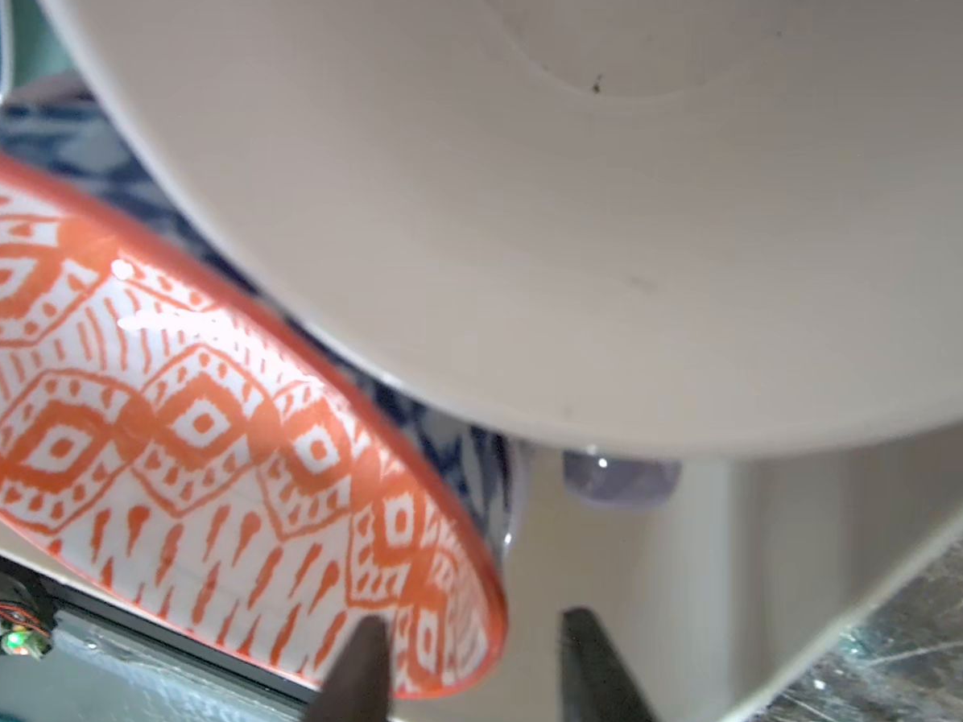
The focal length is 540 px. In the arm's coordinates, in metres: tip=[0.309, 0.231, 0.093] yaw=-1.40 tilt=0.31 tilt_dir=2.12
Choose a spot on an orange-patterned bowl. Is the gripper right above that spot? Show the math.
Orange-patterned bowl: at (123, 398)
Spot straight below the gripper: (549, 366)
Error right in the image ≈ -0.081 m
Error up in the image ≈ 0.021 m (measured in the arm's xy plane; from this camera angle, the point appears below the landing spot)
Image right, in the arm's axes = (cos(yaw), sin(yaw)) = (cos(-1.40), sin(-1.40)) = (0.170, -0.985)
Image up, in the arm's axes = (-sin(yaw), cos(yaw)) = (0.985, 0.170)
Move = error right × image right + error up × image up = -0.081 × (0.170, -0.985) + 0.021 × (0.985, 0.170) = (0.007, 0.083) m
New position = tip + move = (0.309, 0.231) + (0.007, 0.083) = (0.316, 0.314) m
Distance to move = √(0.007² + 0.083²) = 0.083 m
Lined up (within 0.02 m)? 0.083 ≥ 0.02, so no
